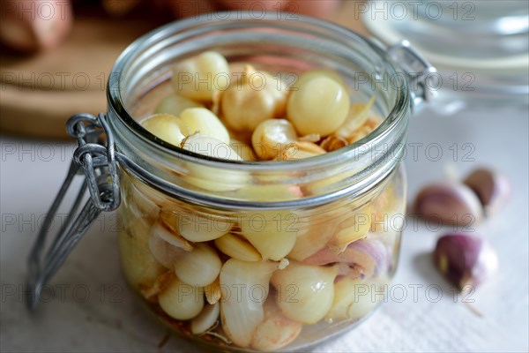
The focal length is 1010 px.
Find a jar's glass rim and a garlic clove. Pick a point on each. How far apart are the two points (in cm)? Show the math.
Jar's glass rim: at (249, 165), depth ≈ 29.9 cm
Garlic clove: at (243, 297), depth ≈ 31.7 cm
Offset across the image ≈ 4.1 cm
Depth offset = 31.7 − 29.9 = 1.8 cm
Distance = √(offset across the image² + depth offset²) = √(4.1² + 1.8²) = 4.5 cm
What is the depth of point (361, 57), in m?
0.369
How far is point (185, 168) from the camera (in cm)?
30.5
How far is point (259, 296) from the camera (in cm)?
31.8
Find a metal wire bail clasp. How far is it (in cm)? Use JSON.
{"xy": [84, 218], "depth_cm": 33.7}
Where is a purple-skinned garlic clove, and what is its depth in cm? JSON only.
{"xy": [355, 259], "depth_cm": 32.5}
